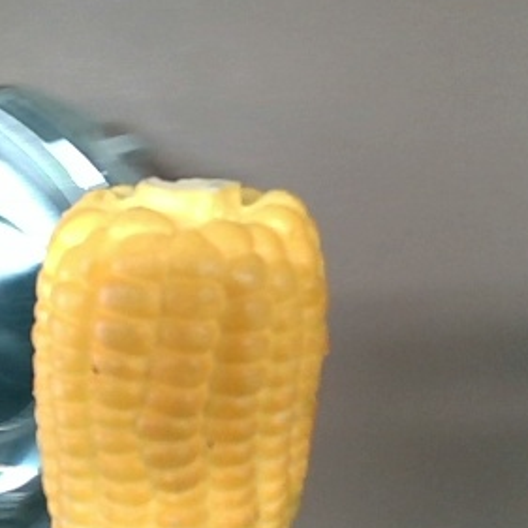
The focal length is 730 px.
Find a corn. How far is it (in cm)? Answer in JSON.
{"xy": [181, 322], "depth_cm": 10.8}
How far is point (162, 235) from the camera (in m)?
0.110
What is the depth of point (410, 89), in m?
0.397
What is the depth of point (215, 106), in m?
0.407
